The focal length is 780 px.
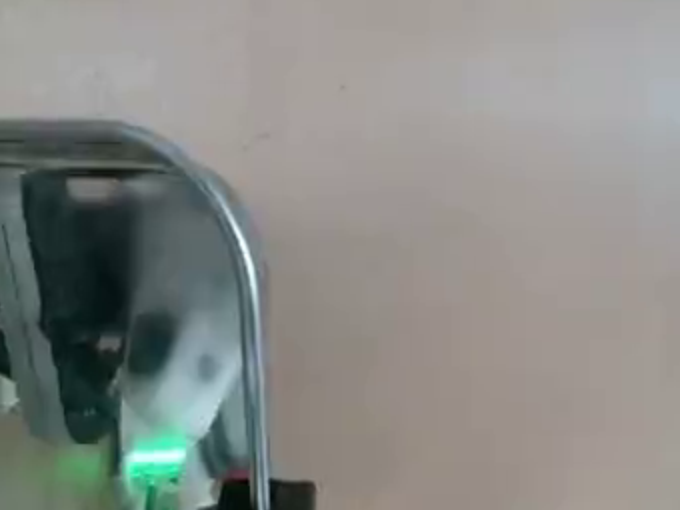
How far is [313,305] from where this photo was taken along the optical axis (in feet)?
1.900

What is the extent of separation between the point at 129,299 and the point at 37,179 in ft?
0.113

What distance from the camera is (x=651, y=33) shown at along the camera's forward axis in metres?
0.857

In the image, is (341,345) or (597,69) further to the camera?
(597,69)

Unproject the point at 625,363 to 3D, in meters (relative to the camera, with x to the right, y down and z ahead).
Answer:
(0.319, 0.121, 0.879)

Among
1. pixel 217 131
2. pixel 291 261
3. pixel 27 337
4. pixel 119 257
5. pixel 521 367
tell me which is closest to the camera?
pixel 119 257

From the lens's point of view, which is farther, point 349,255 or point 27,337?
point 349,255

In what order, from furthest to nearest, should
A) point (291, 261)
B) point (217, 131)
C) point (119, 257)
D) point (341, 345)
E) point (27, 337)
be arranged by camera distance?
point (341, 345) → point (291, 261) → point (217, 131) → point (27, 337) → point (119, 257)

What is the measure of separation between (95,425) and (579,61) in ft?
2.286

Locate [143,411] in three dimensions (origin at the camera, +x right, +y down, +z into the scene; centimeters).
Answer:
(-4.6, 3.6, 17.8)

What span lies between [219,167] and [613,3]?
0.506 m

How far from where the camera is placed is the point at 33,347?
0.192 m

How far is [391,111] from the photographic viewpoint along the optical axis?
0.615 metres

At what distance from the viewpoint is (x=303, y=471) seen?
0.588m

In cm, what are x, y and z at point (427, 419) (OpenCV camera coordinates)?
(7.4, 14.1, 67.3)

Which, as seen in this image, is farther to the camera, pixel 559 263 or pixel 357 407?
pixel 559 263

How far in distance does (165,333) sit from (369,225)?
446 mm

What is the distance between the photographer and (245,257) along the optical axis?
0.444 feet

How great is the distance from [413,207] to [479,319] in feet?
0.447

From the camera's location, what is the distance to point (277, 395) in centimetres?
56.3

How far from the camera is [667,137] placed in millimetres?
898

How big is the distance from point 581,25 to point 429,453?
44.2 cm

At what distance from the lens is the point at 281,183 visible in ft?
1.807
